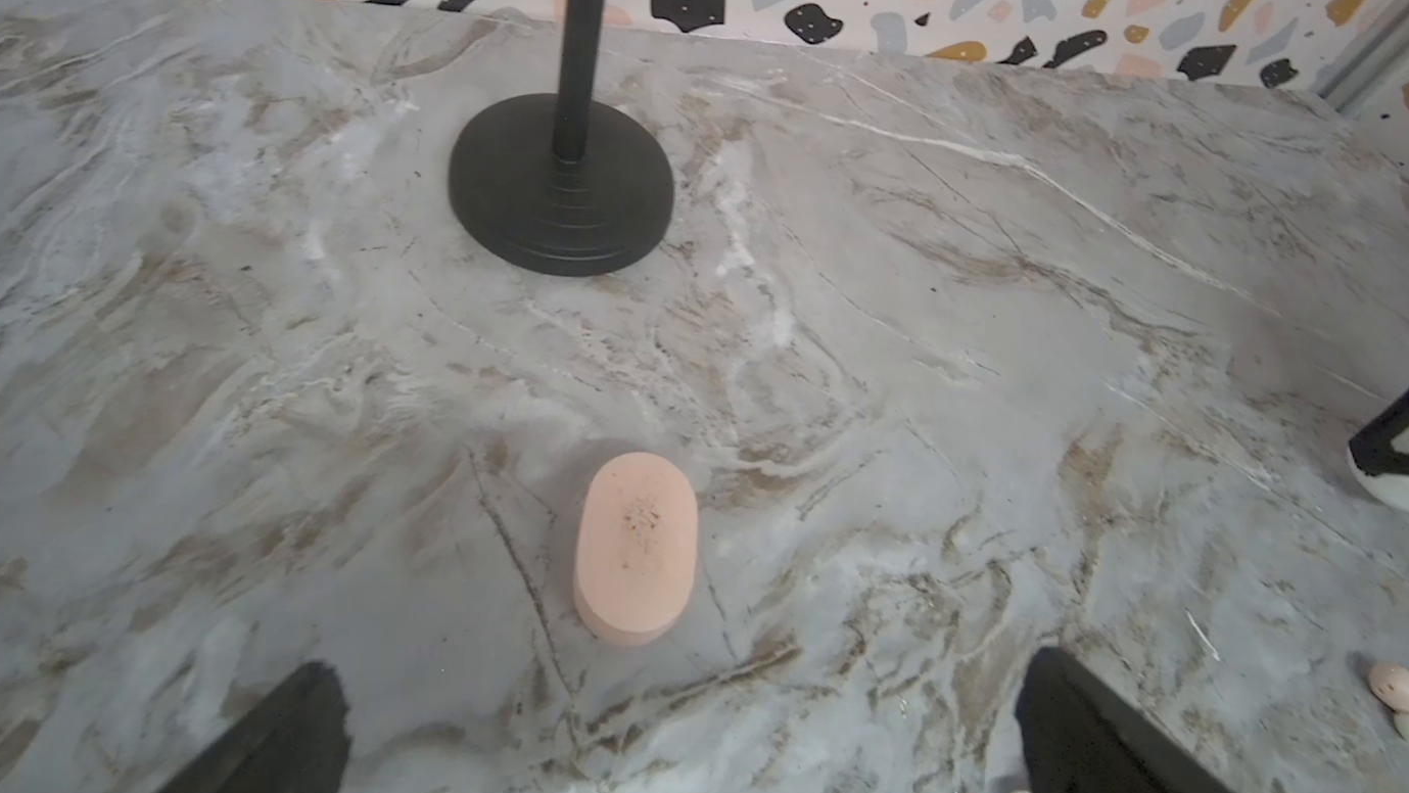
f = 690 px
* **the pink case grip opening:** 4.1 cm.
* **closer: the black microphone stand or the pink case:** The pink case.
